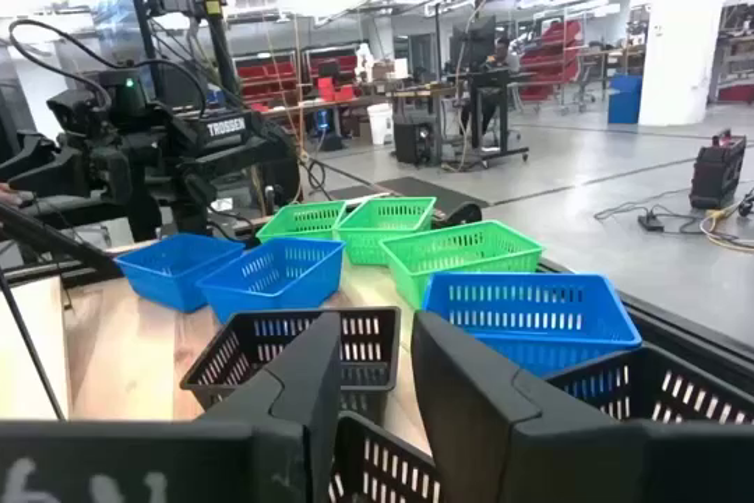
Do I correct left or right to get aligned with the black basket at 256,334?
Hmm, left.
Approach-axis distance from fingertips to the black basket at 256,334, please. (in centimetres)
About 25.9 centimetres.
